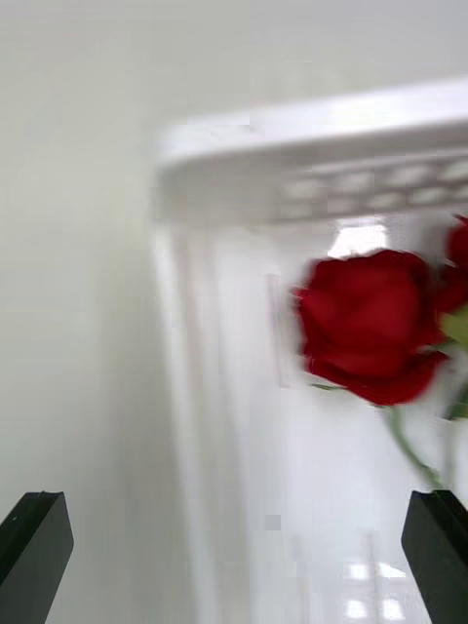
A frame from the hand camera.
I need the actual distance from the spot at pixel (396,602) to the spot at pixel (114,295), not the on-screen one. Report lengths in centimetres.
About 28.7 cm.

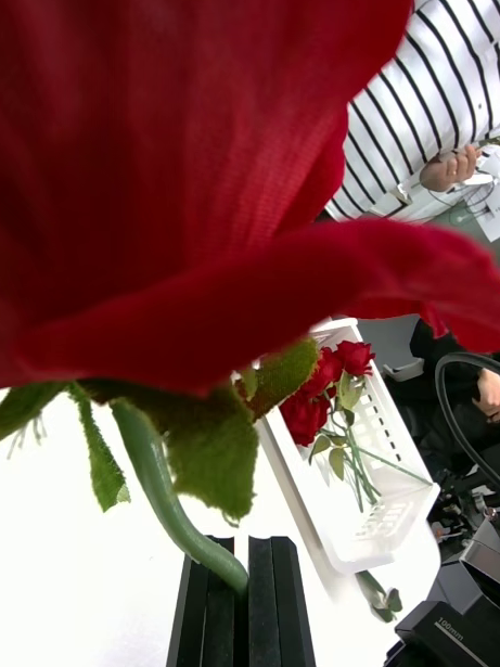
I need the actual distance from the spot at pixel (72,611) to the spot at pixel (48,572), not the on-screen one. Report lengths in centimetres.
About 4.1 cm.

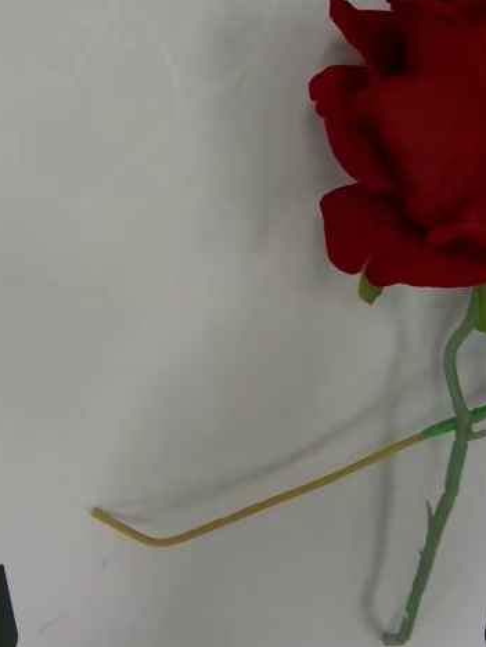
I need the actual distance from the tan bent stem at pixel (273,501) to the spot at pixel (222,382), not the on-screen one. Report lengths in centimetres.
About 6.5 cm.

